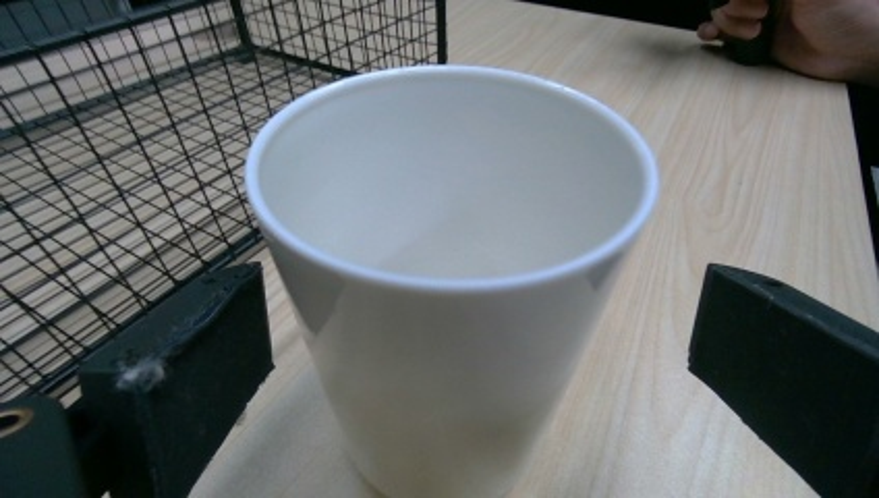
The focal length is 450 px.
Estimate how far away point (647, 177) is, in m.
0.075
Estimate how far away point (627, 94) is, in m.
0.334
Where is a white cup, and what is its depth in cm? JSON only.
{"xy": [452, 183], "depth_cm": 12.2}
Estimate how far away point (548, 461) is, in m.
0.138
